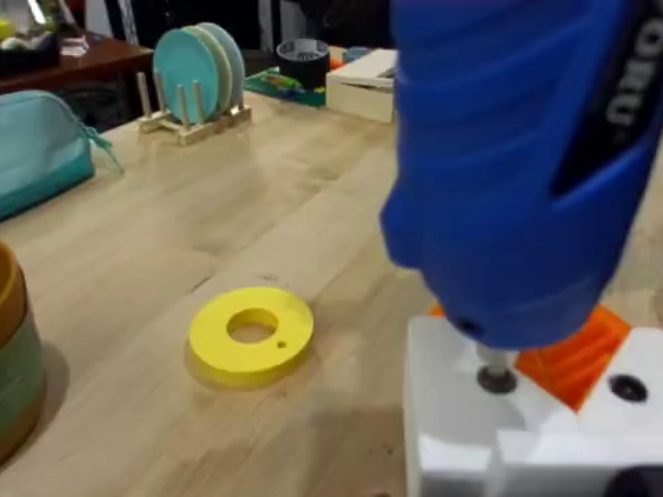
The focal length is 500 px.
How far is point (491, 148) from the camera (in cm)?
9.2
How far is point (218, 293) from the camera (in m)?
0.420
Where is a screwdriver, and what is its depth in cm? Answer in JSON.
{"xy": [515, 166], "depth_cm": 9.2}
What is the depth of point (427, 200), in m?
0.105
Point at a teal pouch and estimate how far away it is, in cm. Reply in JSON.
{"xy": [18, 149], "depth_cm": 49.5}
